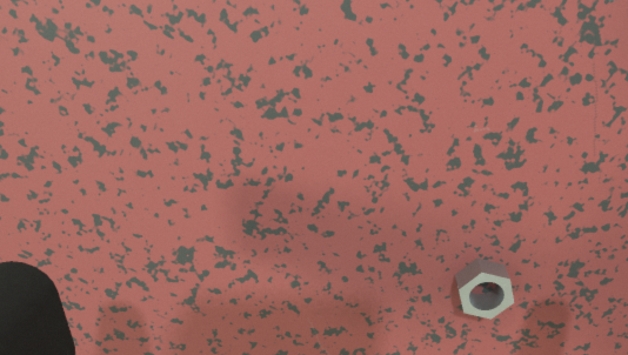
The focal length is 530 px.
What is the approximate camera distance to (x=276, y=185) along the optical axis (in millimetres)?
129

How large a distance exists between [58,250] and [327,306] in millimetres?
70

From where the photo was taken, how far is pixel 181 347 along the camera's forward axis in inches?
5.99

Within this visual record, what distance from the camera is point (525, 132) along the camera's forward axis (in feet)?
0.385

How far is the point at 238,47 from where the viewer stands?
116 millimetres

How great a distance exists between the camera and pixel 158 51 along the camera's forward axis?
0.118 m

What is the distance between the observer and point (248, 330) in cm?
14.8

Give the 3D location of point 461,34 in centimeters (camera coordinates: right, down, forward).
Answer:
(3.1, -3.0, 11.0)

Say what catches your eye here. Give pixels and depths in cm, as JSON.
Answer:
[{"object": "nut", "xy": [489, 299], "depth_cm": 13.3}]

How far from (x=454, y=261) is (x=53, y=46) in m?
0.104

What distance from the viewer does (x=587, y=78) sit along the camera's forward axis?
0.364 ft

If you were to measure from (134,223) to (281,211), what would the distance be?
0.121ft

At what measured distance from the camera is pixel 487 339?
0.142m

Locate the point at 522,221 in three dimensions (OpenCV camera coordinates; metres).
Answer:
(0.051, 0.011, 0.126)
